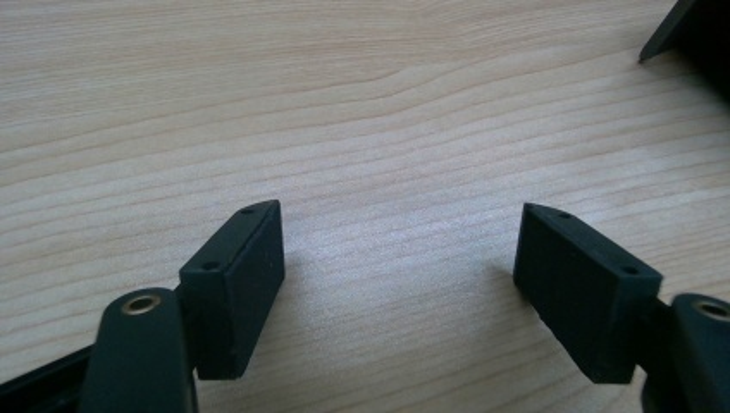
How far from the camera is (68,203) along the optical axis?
11.8 centimetres

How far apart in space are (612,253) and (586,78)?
0.11 meters

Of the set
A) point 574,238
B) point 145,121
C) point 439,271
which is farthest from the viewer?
point 145,121

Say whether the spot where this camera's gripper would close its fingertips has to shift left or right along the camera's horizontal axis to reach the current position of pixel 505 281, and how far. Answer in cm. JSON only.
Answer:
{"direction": "right", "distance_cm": 3.1}

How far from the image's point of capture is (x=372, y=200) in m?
0.12

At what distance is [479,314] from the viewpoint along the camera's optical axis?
0.10 metres

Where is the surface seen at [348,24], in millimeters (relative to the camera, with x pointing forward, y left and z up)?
(163, 7, 80)

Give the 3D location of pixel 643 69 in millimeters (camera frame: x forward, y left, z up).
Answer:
(152, -114, 56)

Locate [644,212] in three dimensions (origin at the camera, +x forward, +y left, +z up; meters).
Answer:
(0.120, -0.091, -0.002)

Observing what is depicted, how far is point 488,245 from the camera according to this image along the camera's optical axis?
0.11 m

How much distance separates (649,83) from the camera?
0.15 m

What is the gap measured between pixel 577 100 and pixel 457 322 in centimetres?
10.1

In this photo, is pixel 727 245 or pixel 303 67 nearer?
pixel 727 245

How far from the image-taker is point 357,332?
10.1 centimetres

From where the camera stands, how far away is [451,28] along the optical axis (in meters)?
0.16

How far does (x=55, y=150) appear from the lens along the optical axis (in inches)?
5.05

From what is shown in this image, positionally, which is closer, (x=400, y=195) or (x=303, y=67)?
(x=400, y=195)

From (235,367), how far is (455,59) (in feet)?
0.45

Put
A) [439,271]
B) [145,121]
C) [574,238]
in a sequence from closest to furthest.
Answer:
[574,238]
[439,271]
[145,121]

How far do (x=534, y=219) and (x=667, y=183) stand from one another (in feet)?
0.25

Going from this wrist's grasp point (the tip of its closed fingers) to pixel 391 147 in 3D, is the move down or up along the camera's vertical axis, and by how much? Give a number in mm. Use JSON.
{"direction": "up", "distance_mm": 28}

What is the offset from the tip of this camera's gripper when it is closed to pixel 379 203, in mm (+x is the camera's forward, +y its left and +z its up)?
(7, 5, 8)

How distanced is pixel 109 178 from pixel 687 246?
0.19 meters

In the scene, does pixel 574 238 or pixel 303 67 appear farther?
pixel 303 67

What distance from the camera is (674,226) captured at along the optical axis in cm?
11.8

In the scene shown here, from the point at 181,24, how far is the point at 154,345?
0.505 ft

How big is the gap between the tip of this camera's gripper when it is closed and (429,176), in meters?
0.03
